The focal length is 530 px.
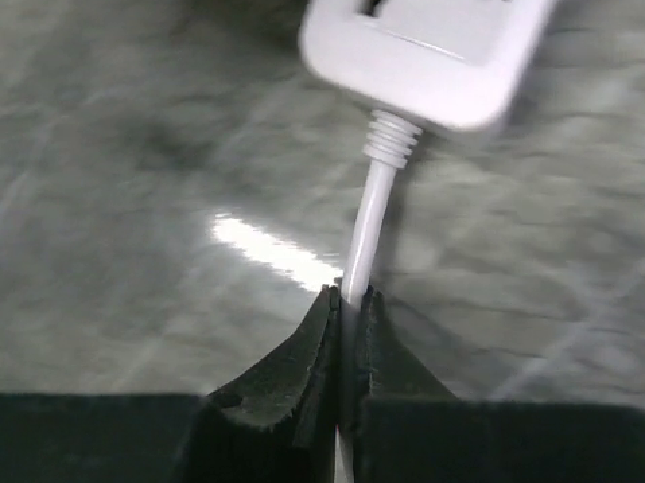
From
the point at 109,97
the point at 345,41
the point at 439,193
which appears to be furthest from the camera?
the point at 109,97

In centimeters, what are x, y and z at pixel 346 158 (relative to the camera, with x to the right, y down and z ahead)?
(0.7, -2.4, 15.0)

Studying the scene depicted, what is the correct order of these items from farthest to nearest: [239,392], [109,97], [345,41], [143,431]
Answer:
1. [109,97]
2. [345,41]
3. [239,392]
4. [143,431]

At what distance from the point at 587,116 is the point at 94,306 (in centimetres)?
16.0

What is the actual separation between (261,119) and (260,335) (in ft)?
0.212

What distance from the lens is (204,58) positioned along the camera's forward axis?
160 mm

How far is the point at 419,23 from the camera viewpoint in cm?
11.1

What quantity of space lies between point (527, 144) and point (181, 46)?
0.105m

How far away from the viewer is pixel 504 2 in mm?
105

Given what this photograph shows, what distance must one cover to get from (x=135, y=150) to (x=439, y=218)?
0.097m

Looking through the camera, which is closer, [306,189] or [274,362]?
[274,362]

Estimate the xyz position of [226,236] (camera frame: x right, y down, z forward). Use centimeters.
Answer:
(-2.9, -0.2, 16.4)

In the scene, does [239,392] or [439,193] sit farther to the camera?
[439,193]

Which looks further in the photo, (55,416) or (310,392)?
(310,392)

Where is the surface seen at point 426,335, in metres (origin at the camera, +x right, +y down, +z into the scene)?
(0.029, 0.027, 0.148)

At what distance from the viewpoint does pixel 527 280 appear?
13.8 centimetres

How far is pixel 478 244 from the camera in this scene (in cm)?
14.1

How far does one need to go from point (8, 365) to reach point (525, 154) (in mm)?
186

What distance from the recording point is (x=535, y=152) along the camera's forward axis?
13.4 cm

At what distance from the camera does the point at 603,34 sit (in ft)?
0.413

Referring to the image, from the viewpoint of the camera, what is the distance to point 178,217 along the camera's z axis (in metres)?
0.168

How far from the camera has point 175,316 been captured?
17.2 centimetres

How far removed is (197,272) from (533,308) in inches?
3.94
